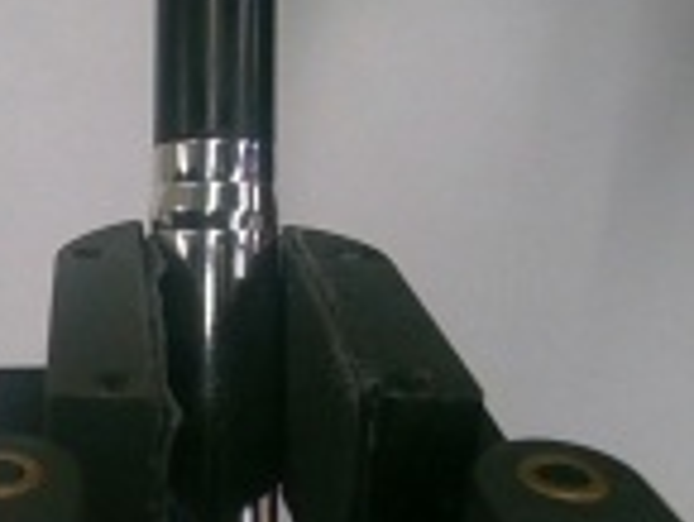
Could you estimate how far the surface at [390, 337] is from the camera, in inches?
3 inches

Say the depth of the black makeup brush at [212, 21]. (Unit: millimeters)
87 millimeters

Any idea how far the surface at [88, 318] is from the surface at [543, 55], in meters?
0.18 meters

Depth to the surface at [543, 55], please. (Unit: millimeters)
246 millimeters

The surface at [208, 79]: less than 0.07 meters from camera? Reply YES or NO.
NO

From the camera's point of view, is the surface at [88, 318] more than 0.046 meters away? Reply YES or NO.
YES

